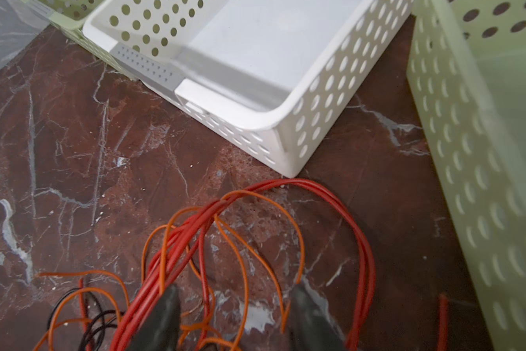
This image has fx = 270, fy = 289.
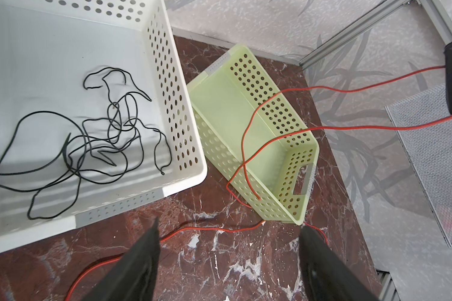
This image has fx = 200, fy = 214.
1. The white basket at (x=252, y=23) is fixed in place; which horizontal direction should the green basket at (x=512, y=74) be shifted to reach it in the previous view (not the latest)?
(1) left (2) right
1
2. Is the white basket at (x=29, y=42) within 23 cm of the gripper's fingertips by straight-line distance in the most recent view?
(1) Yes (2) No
2
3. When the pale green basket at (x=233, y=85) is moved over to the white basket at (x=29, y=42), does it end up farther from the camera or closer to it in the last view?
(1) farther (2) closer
2
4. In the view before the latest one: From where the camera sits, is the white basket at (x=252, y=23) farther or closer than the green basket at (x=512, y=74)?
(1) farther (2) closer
1
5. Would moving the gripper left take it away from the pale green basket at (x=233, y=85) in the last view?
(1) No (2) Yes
2
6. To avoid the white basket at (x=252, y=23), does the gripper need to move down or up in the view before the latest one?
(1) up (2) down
2
